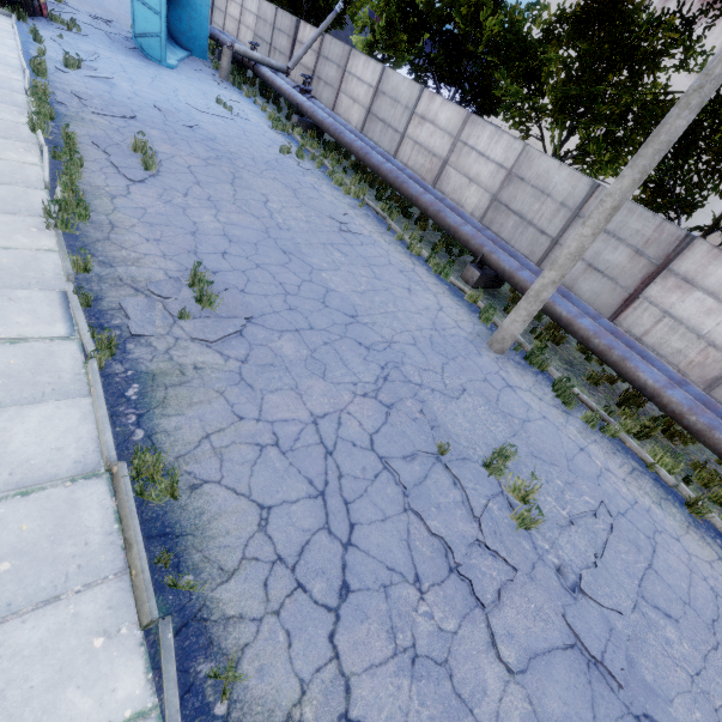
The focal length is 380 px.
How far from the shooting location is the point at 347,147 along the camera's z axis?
1518 centimetres

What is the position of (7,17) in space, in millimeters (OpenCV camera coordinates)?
(-12322, -11991, 13327)

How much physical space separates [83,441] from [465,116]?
16031 millimetres

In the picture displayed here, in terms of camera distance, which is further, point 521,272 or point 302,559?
point 521,272

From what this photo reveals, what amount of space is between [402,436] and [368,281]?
4.57 meters

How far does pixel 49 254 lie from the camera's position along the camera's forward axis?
566cm

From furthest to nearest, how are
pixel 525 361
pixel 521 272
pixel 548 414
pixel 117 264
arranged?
pixel 521 272
pixel 525 361
pixel 548 414
pixel 117 264

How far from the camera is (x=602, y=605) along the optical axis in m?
4.88

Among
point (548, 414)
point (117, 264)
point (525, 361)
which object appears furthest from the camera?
point (525, 361)

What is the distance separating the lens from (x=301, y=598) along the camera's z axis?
11.9 ft

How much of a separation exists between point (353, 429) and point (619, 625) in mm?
4063

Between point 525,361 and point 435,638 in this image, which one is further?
point 525,361

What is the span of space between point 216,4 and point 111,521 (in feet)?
132

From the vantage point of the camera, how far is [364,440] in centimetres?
540

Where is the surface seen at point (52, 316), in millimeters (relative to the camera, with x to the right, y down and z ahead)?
(-3915, -562, 4848)

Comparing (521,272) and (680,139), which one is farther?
(680,139)

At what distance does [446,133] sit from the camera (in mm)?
15138

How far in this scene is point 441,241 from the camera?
42.3 feet

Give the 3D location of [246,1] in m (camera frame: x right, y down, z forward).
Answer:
(-7.84, -24.51, 26.09)

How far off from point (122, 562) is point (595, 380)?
33.8 ft

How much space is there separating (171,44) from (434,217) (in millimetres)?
18523

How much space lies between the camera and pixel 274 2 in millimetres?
28896

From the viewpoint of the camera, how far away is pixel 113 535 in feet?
11.2
